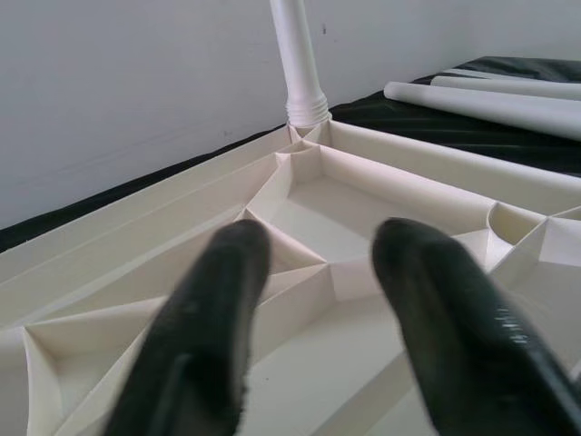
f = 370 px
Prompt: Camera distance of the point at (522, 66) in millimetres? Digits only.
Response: 659

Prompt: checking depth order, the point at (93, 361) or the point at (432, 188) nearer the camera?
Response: point at (93, 361)

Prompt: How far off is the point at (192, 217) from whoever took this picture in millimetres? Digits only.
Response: 362

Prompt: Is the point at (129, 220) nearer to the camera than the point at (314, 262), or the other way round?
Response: point at (314, 262)

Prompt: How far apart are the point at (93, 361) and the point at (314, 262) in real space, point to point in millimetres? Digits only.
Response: 164

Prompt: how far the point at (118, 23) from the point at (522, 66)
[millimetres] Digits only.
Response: 661

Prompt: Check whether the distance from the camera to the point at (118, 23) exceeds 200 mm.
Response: yes

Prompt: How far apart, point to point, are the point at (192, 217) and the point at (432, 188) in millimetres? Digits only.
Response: 223

